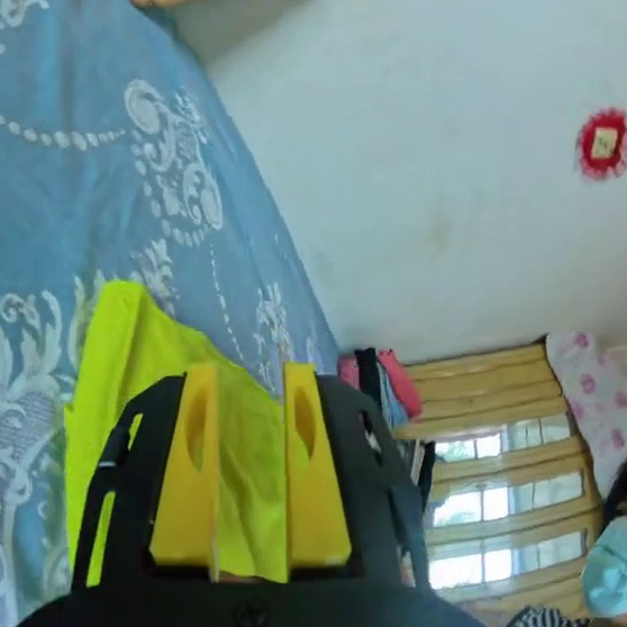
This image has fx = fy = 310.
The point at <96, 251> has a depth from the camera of 213 mm.
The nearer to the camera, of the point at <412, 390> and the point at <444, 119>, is the point at <444, 119>.
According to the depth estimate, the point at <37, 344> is 144 mm from the camera.
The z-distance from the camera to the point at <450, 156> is 822 mm.
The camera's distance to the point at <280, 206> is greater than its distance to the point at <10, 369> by 792 mm.
